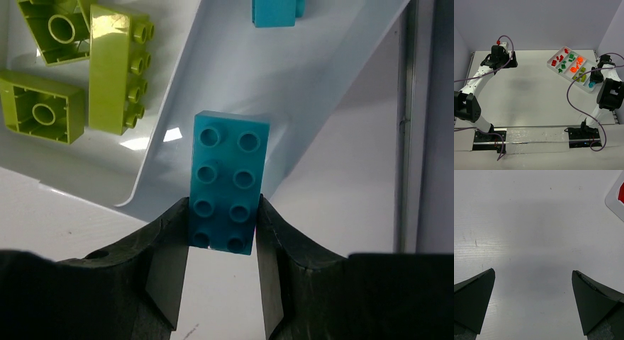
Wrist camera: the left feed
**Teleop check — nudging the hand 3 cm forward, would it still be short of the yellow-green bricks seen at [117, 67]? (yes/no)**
yes

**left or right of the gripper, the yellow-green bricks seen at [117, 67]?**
left

